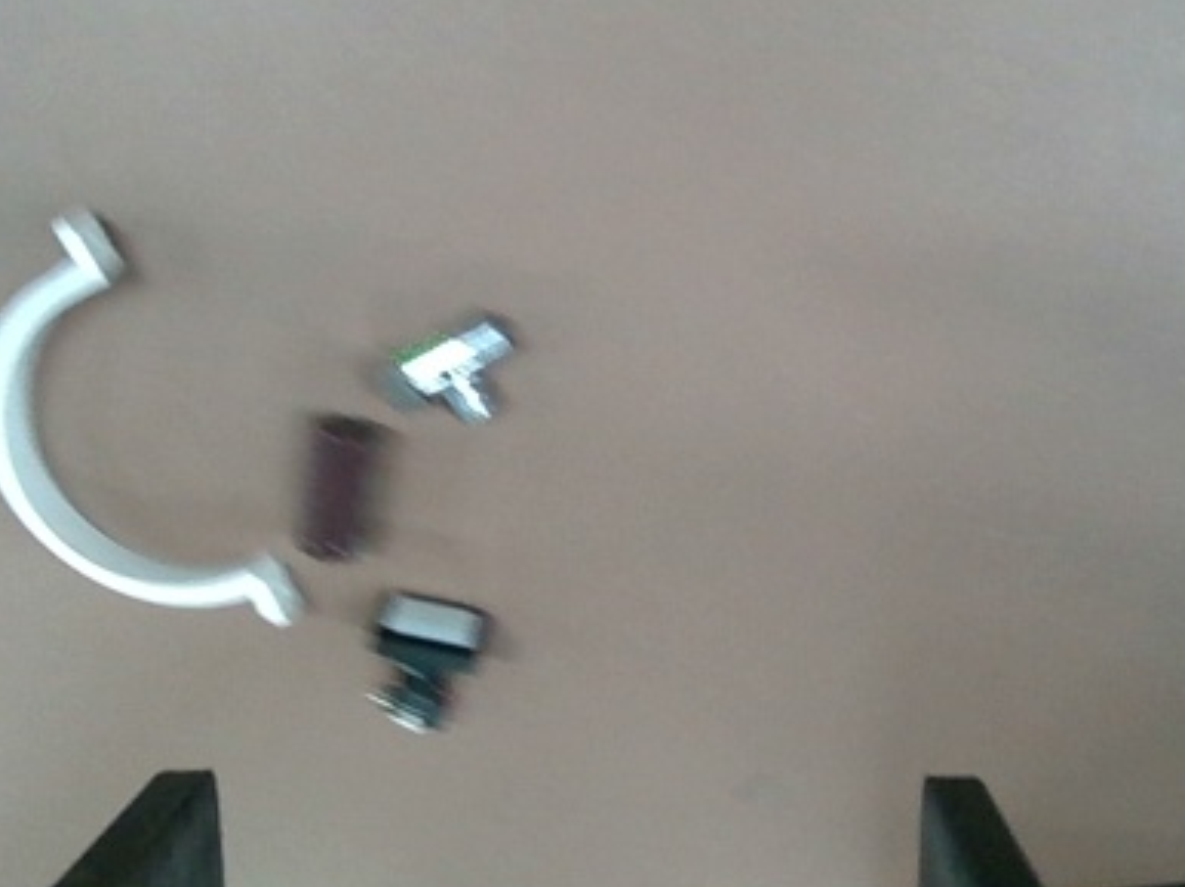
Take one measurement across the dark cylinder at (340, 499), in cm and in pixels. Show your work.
True span ≈ 6.5 cm
Edge pixels: (333, 559), (352, 416)
Apparent span = √((352 − 333)² + (559 − 416)²) = 144 px
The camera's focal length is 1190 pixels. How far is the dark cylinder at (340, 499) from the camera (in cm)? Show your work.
Distance = focal length × true span ÷ apparent span = 1190 × 6.5 ÷ 144 = 53.7 cm
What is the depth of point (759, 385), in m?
0.537
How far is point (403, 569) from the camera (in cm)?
56.3
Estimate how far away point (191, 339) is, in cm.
53.2
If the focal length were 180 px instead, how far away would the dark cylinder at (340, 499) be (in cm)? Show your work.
Distance = focal length × true span ÷ apparent span = 180 × 6.5 ÷ 144 = 8.1 cm
